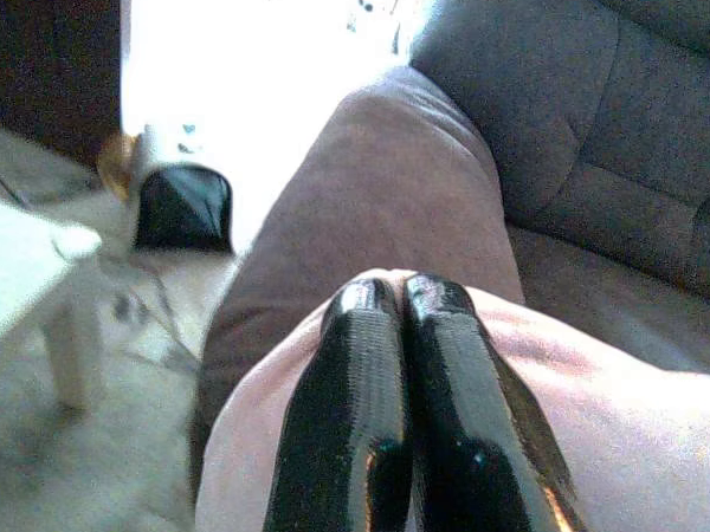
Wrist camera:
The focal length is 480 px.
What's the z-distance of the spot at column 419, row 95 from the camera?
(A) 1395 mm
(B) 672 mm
(B)
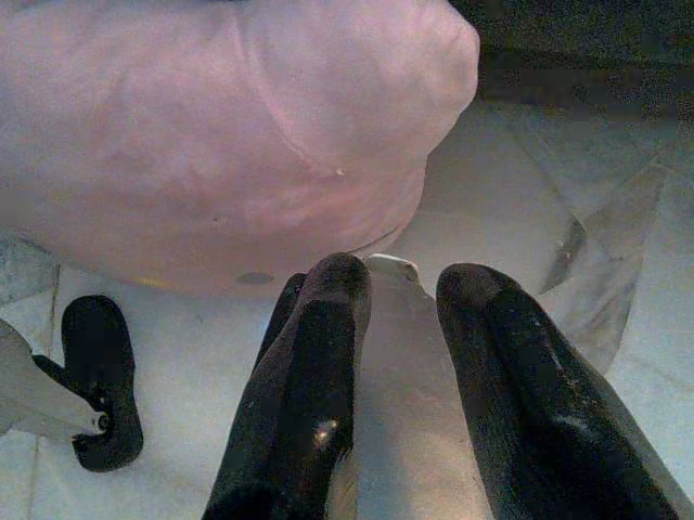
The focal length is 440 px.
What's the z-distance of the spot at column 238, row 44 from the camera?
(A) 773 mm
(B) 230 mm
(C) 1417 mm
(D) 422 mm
(B)
